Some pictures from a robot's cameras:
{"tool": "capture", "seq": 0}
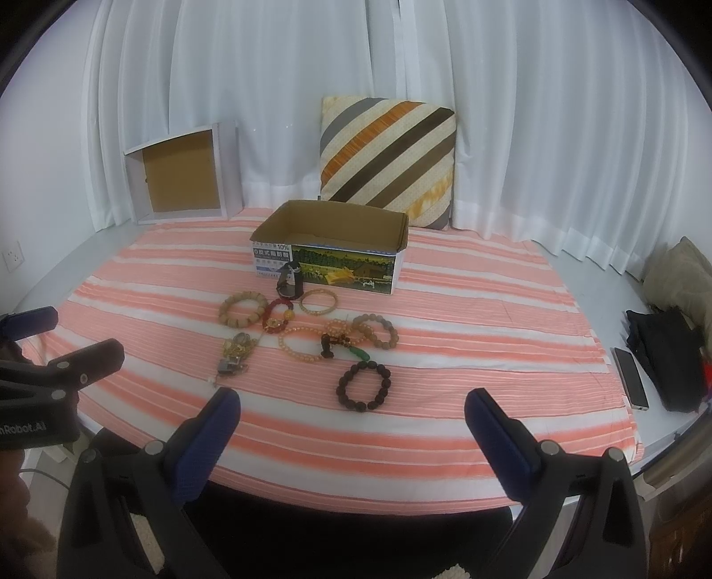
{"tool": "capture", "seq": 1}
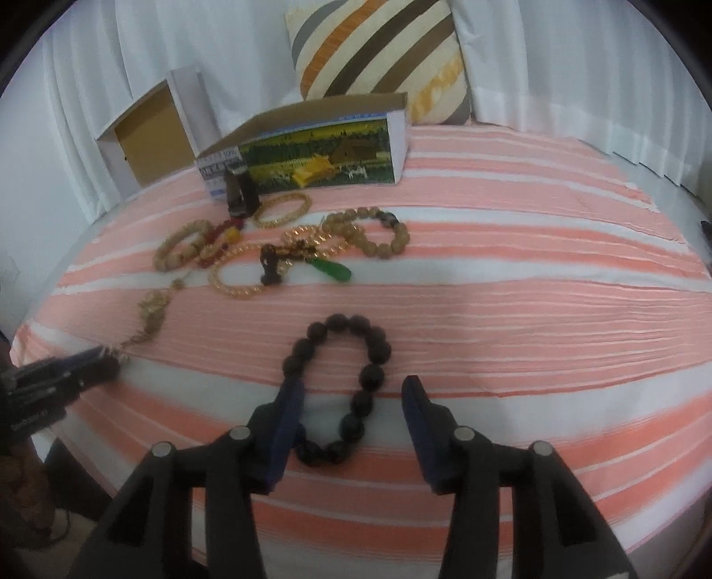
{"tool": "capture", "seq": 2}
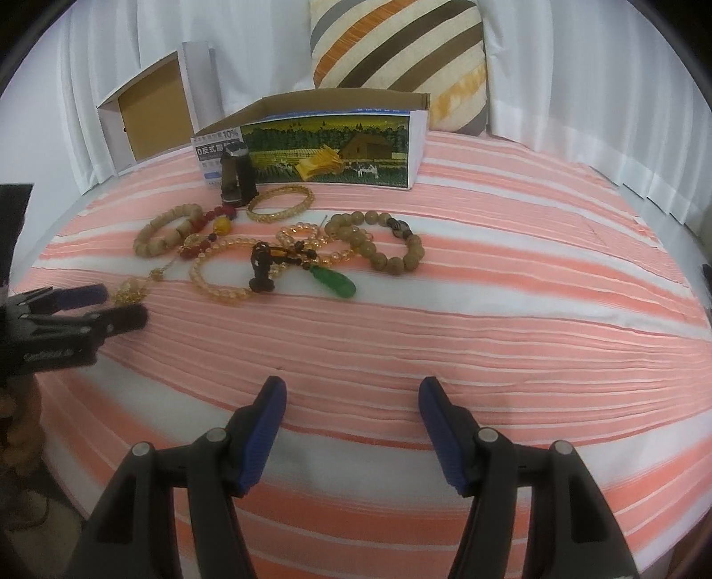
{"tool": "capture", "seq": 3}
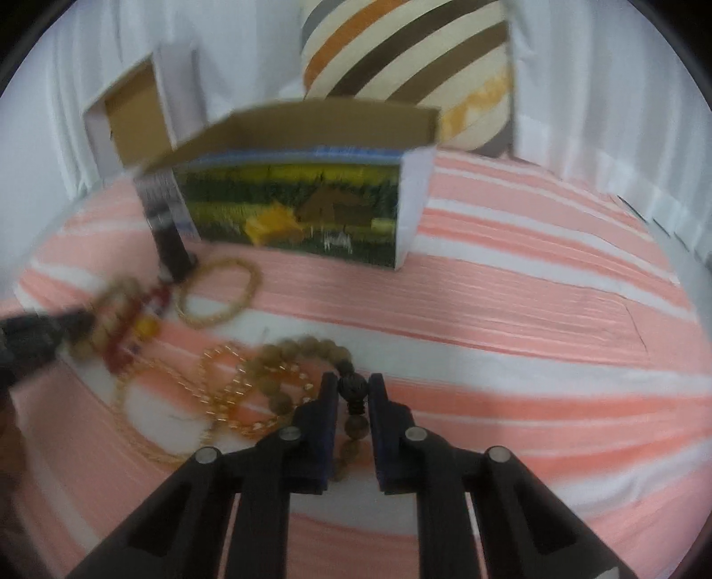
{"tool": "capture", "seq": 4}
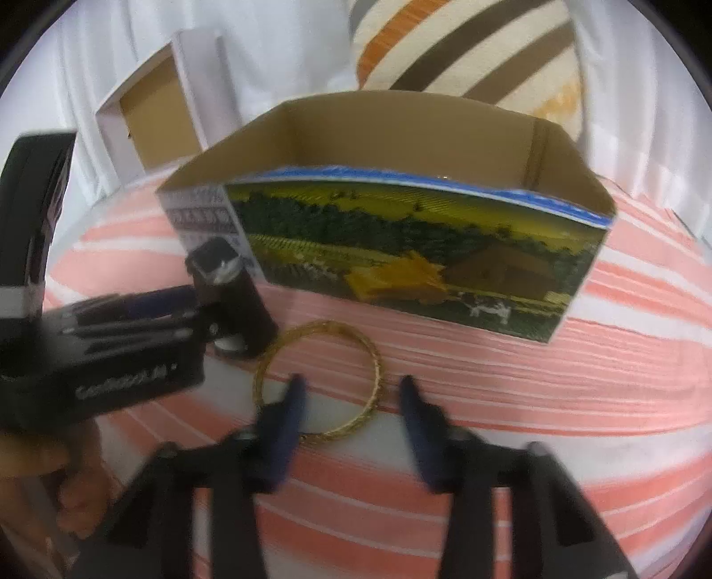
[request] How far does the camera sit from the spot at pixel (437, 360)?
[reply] Its depth is about 5.0 inches.
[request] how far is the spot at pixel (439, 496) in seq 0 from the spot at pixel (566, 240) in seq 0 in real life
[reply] 34.5 inches
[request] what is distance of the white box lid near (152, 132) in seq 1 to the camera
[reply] Approximately 21.7 inches.
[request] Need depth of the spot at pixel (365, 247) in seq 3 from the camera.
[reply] It's roughly 6.9 inches from the lens.
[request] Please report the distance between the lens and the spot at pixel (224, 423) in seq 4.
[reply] Depth: 4.6 inches.
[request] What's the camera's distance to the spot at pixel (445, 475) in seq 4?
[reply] 2.5 inches or so.
